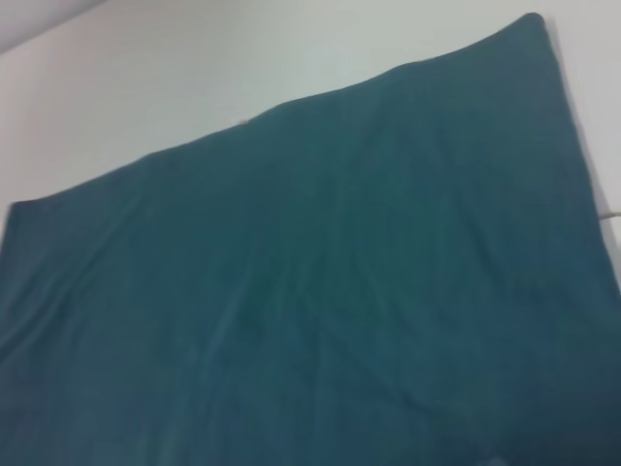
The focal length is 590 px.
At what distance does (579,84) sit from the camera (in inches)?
14.72

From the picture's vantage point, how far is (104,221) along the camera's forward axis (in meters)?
0.525

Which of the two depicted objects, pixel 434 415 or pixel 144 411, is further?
pixel 144 411

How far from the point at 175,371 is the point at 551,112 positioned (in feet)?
0.948

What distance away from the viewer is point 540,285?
302 mm

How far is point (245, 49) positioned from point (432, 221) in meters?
0.338

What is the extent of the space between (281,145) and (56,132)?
0.349 metres

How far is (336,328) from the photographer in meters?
0.342

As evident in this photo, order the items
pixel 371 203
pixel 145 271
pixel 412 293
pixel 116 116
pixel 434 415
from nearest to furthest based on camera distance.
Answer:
1. pixel 434 415
2. pixel 412 293
3. pixel 371 203
4. pixel 145 271
5. pixel 116 116

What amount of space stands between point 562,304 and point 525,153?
107 mm

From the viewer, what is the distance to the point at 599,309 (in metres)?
0.283

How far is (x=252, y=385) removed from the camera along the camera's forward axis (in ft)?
1.130

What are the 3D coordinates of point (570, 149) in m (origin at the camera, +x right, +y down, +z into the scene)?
(0.149, -0.050, 0.348)

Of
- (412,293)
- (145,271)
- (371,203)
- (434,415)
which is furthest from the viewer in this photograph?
(145,271)

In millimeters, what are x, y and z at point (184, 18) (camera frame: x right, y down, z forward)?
(-160, -264, 721)

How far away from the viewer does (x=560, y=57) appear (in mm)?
396

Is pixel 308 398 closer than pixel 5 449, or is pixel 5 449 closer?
pixel 308 398

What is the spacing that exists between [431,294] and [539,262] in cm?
5.9

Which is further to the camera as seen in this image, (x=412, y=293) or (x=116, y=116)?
(x=116, y=116)

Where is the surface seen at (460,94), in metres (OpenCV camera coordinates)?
(0.101, -0.100, 0.416)

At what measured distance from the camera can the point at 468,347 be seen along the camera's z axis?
29.9 centimetres

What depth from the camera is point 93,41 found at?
812 millimetres

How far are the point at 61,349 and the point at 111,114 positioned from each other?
1.003 ft
